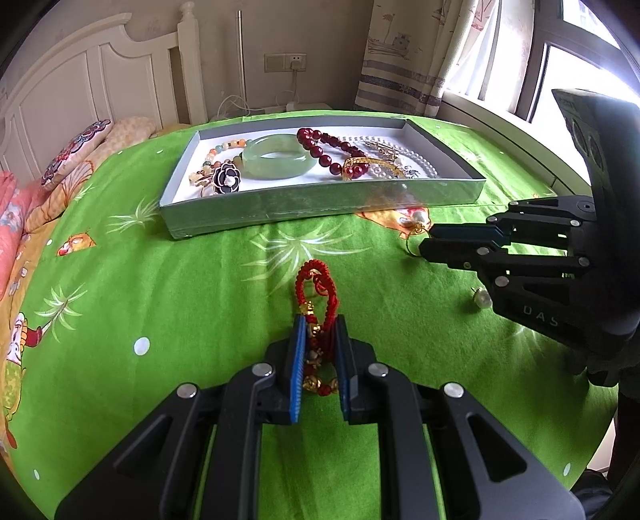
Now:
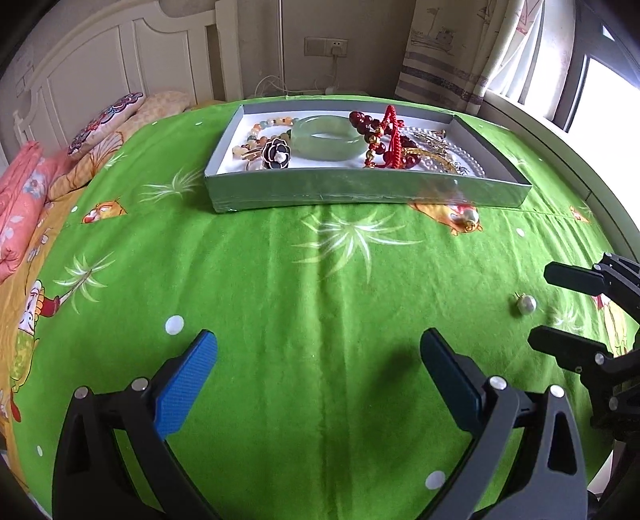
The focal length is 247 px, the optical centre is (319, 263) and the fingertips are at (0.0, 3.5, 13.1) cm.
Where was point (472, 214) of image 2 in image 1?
[421, 216]
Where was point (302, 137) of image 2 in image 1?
[252, 159]
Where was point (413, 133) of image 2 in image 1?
[364, 142]
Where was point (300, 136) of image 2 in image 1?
[250, 158]
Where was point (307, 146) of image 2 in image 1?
[257, 167]
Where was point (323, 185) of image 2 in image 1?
[270, 205]
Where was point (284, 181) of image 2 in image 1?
[232, 204]
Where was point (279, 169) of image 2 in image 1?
[229, 193]
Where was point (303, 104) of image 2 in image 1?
[256, 125]
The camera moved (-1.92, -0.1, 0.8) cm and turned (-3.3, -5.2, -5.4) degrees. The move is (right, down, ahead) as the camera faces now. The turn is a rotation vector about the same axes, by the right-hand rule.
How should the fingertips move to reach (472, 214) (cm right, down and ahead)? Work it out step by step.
In image 1: (421, 216)
Lens distortion: too large to triangulate
Estimated depth: about 17.8 cm
Right of the camera: about 13.1 cm
Down from the camera: about -4.1 cm
Offset = (right, down, depth) - fingertips = (13.1, -4.1, 17.8) - (0.0, 3.5, 13.1) = (13.1, -7.6, 4.7) cm
Is that point where the fingertips would close? no
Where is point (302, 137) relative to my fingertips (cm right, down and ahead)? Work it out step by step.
In image 1: (252, 159)
Lens distortion: too large to triangulate
Estimated depth: about 20.0 cm
Right of the camera: about -1.5 cm
Down from the camera: about -11.2 cm
Offset = (right, down, depth) - fingertips = (-1.5, -11.2, 20.0) - (0.0, 3.5, 13.1) = (-1.5, -14.7, 6.9) cm
Is that point where the fingertips would close? no
